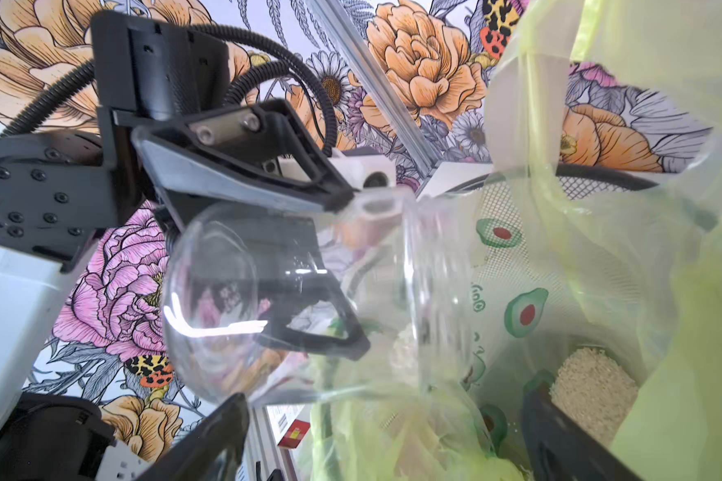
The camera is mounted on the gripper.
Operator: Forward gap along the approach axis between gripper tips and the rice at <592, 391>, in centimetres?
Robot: around 14.1 cm
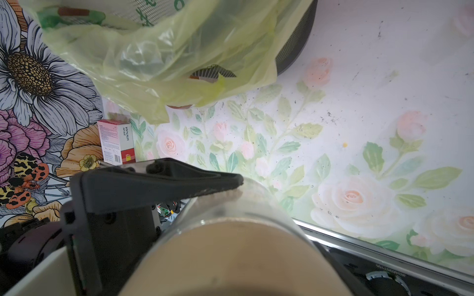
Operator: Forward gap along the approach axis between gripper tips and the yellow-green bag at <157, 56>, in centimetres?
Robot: around 3.2 cm
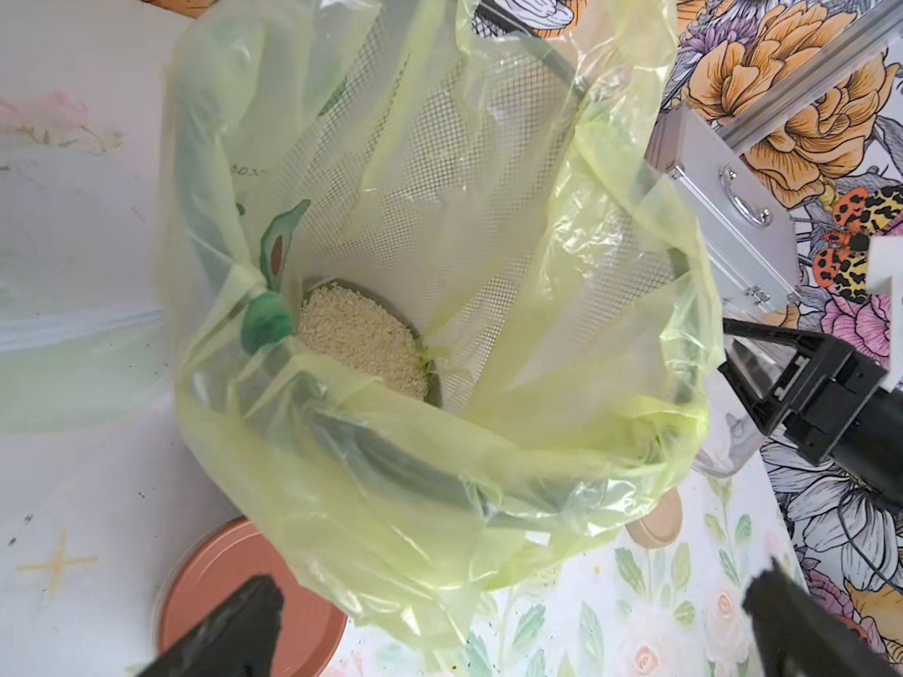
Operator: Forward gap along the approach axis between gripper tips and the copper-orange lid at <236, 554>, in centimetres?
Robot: around 9.6 cm
